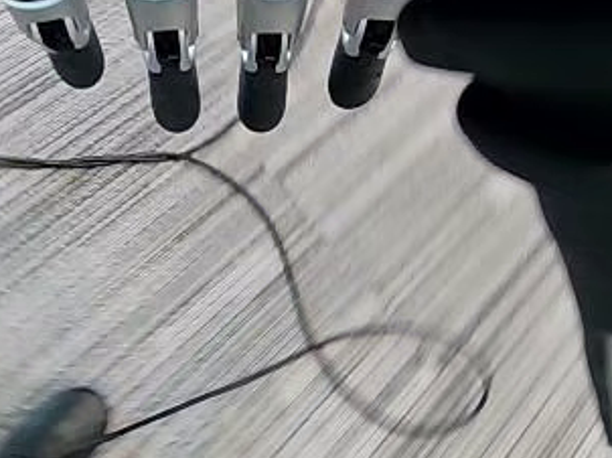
In this picture, how far from the camera is the point at x=29, y=258, in inches? No need to be exact. Answer in a sentence.
Answer: It's roughly 22 inches from the lens.
does the camera sit more than 20 inches from the point at x=349, y=379
Answer yes or no.
Answer: yes
Depth estimate for the point at x=548, y=307, please. Use inches. No need to be exact. Tell me briefly.
Answer: 33 inches, roughly.
